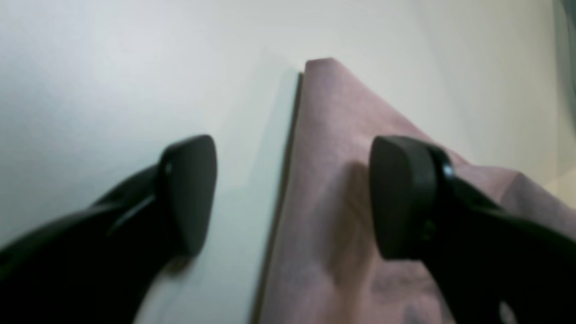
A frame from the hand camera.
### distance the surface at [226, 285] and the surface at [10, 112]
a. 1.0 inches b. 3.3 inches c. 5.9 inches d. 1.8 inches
b. 3.3 inches

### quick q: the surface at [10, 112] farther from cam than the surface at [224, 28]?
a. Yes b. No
b. No

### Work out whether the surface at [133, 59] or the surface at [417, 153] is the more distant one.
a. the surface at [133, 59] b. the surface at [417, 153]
a. the surface at [133, 59]

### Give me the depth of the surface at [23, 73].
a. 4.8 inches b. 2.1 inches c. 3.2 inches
c. 3.2 inches

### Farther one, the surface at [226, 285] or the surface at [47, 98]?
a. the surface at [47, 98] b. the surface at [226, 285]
b. the surface at [226, 285]

